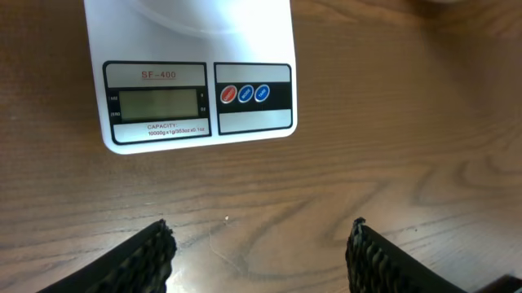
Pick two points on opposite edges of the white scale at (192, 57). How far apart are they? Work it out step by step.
Real size ≈ 15.1 cm
Edge pixels: (94, 78), (294, 58)
Size in pixels = √((294 - 94)² + (78 - 58)²) = 201 px
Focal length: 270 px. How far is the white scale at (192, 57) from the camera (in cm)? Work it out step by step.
Depth = focal length · real size / size in pixels = 270 · 15.1 / 201 = 20.3 cm
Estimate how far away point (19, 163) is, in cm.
16.7
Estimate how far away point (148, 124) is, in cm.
18.4
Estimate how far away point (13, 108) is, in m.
0.17
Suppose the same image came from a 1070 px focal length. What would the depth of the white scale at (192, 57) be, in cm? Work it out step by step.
Depth = focal length · real size / size in pixels = 1070 · 15.1 / 201 = 80.4 cm
